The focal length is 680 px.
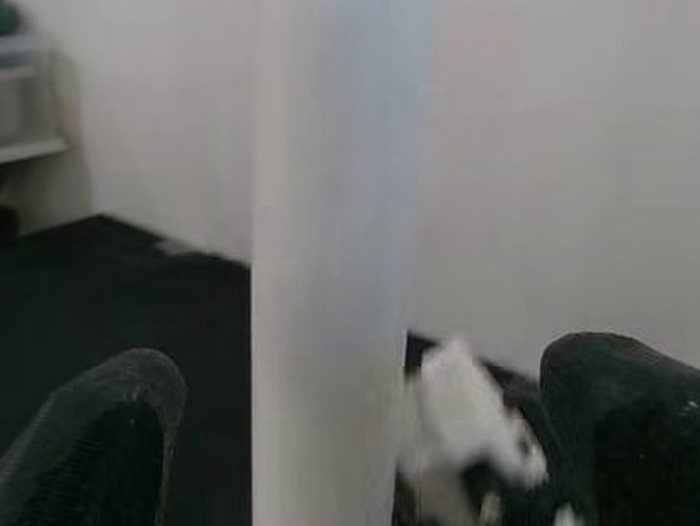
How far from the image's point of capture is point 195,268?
81.4 centimetres

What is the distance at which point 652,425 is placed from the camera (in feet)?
0.249

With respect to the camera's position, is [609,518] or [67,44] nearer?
[609,518]

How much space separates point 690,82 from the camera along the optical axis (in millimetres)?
453

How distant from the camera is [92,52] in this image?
0.850 m

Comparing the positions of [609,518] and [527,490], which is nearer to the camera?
[609,518]

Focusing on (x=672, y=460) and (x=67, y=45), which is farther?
(x=67, y=45)

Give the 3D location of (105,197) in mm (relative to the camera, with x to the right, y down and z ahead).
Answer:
(-344, -92, 936)

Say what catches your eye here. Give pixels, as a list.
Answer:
- leg (330, 288)

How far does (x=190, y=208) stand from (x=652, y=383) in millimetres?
809

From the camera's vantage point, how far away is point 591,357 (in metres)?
0.092

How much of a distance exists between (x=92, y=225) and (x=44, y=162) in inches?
5.98

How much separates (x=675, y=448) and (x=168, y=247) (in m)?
0.843

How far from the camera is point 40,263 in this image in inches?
32.30

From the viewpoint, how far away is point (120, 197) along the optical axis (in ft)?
3.006

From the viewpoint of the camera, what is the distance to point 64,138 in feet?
3.089

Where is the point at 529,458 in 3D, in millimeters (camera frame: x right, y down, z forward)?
(41, 45, 155)
